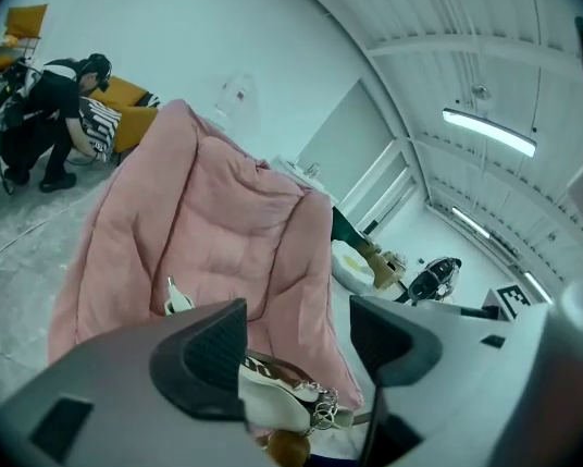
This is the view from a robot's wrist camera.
Operator: Am I right that the surface at 249,83 is closer to the camera than the surface at 203,125, or not?
Options: Yes | No
Robot: No
Operator: Find the depth of the surface at 402,169.
Options: 14.9 feet | 7.4 feet | 10.5 feet
Robot: 10.5 feet
Operator: Depth-wise, the surface at 189,295 or the surface at 322,154: which comes first?
Options: the surface at 189,295 | the surface at 322,154
Robot: the surface at 189,295
Operator: How far off is the surface at 374,322 from whoever took this picture?
Options: 0.5 feet | 0.2 feet
Robot: 0.2 feet
